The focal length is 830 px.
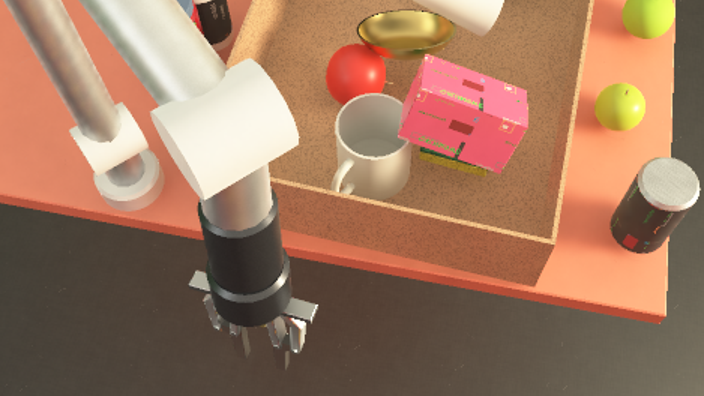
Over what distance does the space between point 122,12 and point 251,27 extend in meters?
0.551

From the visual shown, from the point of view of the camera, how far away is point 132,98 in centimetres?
108.2

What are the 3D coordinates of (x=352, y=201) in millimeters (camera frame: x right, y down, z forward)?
(0, 4, 880)

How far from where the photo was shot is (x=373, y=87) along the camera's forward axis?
39.91 inches

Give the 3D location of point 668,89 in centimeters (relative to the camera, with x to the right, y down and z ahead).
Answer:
(41.5, -14.3, 107.6)

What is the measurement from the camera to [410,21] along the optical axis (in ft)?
3.508

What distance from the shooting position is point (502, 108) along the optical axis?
87.8 cm

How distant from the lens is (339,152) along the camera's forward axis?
3.119 ft

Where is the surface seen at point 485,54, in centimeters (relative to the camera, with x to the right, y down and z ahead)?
(17.9, -19.2, 110.2)

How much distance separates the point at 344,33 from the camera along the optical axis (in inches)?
44.16

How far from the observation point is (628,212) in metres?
0.919

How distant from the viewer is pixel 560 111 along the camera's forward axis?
1.053m

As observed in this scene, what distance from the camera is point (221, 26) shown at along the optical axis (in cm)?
108.0
